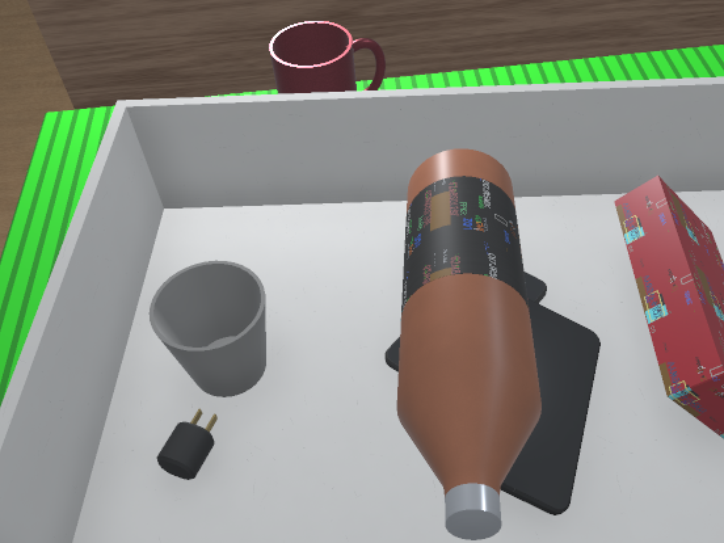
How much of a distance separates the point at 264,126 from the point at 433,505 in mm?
340

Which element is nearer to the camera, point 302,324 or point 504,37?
point 302,324

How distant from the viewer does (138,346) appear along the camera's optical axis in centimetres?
62.5

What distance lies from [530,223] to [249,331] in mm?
288

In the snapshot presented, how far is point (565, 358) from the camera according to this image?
0.565 m

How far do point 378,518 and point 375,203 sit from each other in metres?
0.306

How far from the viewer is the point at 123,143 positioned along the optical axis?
0.637 meters

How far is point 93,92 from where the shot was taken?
960 mm

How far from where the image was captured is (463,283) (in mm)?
488

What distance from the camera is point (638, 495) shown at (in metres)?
0.510

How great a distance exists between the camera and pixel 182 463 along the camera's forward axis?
1.722 feet

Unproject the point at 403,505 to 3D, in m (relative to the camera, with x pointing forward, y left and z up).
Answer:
(0.518, -0.028, -0.159)

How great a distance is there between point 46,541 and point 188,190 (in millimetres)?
336

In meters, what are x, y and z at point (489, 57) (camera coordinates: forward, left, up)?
(0.963, -0.161, 0.269)

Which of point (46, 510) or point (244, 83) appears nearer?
point (46, 510)

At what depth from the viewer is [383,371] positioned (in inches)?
23.27
